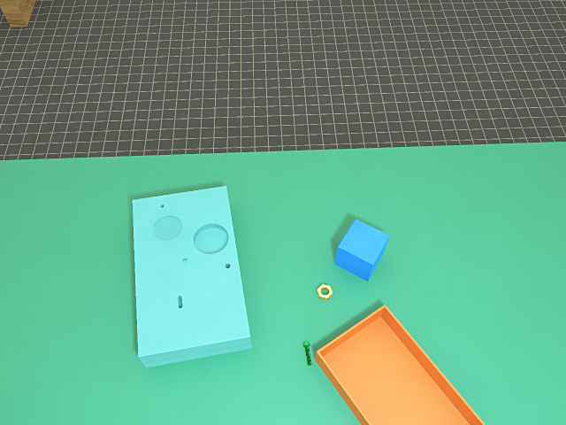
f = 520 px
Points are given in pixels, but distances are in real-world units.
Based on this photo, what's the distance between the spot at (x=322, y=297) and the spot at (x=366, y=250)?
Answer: 7.8 cm
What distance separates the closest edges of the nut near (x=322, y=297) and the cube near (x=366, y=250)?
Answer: 3.3 cm
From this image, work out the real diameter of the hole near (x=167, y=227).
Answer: 3.6 cm
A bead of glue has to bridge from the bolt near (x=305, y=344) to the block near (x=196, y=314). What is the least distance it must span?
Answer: 5.8 cm
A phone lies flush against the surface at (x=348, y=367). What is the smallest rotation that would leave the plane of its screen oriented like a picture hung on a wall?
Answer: 90°
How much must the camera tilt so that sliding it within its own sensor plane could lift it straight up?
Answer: 57°
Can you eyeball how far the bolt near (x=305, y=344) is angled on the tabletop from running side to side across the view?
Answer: 82°
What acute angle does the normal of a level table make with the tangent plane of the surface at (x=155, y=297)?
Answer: 90°
